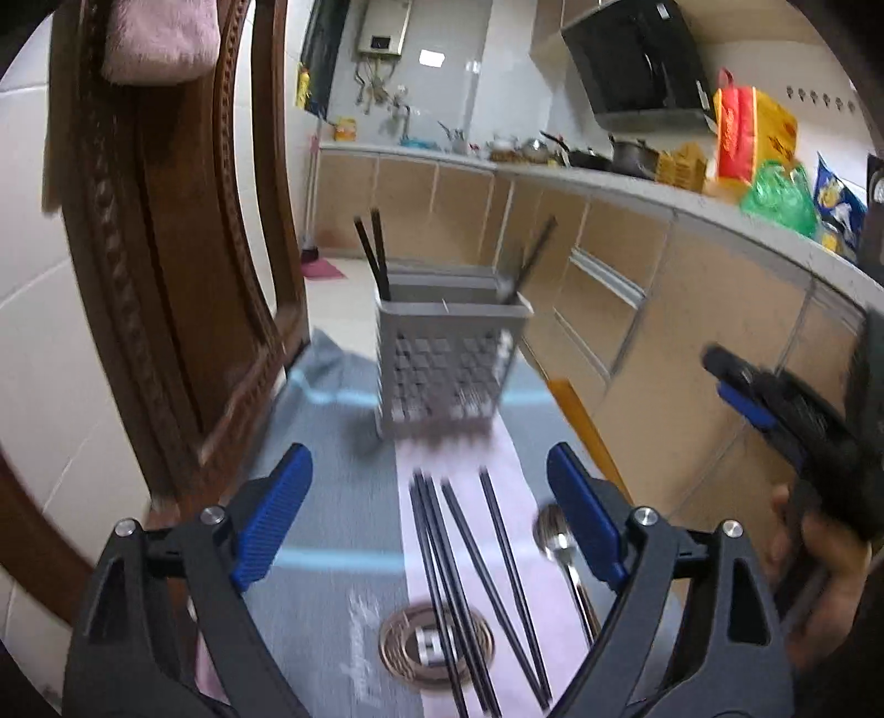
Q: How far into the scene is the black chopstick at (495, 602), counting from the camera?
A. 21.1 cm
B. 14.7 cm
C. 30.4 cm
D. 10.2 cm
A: A
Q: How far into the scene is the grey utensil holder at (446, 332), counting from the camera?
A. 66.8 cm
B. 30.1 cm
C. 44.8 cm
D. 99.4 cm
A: B
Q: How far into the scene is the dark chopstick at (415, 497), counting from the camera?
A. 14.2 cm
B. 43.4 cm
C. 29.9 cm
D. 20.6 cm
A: C
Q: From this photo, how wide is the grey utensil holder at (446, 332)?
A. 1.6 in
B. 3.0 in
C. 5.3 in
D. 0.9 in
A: C
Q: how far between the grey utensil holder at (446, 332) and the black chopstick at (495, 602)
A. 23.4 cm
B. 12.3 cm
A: A
